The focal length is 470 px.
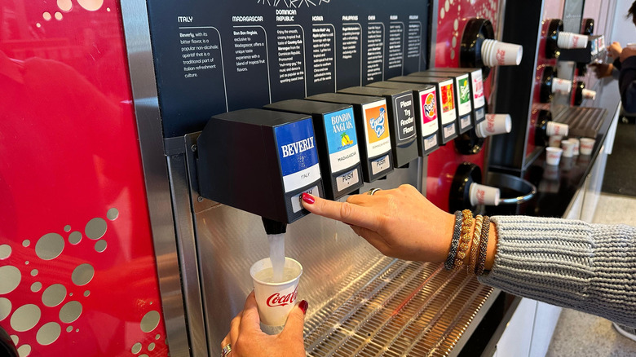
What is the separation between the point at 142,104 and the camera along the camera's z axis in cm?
67

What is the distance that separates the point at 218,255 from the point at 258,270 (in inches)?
3.3

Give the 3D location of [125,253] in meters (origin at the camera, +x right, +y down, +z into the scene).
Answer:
(-0.29, 0.11, 0.70)

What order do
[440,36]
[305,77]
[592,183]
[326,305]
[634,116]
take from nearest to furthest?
[305,77]
[326,305]
[440,36]
[592,183]
[634,116]

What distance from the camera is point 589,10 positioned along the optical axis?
3.12 meters

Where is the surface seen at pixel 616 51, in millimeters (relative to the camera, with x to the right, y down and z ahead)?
(1860, -789, 2945)

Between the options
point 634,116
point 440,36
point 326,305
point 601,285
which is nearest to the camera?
point 601,285

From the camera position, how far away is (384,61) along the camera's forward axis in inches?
45.9

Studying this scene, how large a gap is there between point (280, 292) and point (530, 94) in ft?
4.94

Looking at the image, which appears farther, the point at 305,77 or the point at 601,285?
the point at 305,77

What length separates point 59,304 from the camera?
63cm

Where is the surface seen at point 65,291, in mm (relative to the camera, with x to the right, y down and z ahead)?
(-338, 151, 634)

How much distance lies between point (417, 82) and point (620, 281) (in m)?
0.57

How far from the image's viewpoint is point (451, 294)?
118 cm

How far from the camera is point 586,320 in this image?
2.55 m

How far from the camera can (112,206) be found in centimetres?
67

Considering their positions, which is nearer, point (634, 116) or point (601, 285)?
point (601, 285)

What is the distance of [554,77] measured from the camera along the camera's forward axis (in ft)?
7.31

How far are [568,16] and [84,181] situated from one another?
102 inches

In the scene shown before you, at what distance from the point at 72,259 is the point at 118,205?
0.30ft

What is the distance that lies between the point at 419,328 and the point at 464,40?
0.93 meters

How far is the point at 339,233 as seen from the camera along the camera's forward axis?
115 centimetres

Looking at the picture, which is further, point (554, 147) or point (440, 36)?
point (554, 147)
